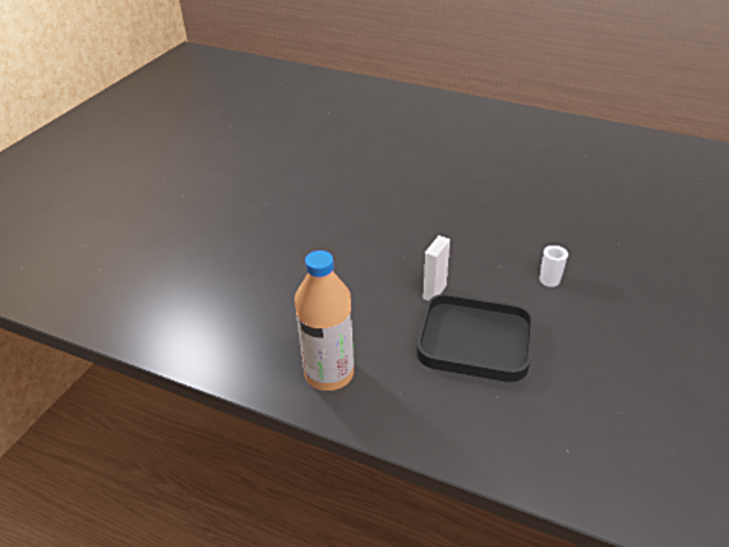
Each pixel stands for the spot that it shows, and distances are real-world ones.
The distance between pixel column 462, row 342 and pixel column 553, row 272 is 18.3 centimetres.
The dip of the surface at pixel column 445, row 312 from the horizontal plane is 2 degrees.
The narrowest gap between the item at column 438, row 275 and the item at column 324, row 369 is 15.3 centimetres.
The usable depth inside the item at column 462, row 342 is 1.6 centimetres.
